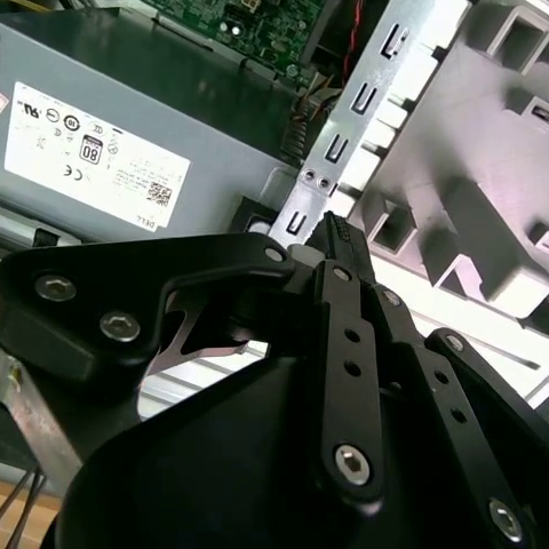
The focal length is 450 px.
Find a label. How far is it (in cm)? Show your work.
Position in the image: (65, 149)
Endpoints: (9, 125), (178, 196)
Size in the image = sqrt((178 - 9)**2 + (196 - 125)**2) = 183 px
Actual size ~ 7.8 cm
Distance = focal length * actual size / size in the image = 450 * 7.8 / 183 = 19.2 cm
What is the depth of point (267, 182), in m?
0.205
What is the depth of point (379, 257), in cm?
40.7
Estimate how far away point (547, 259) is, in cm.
39.2
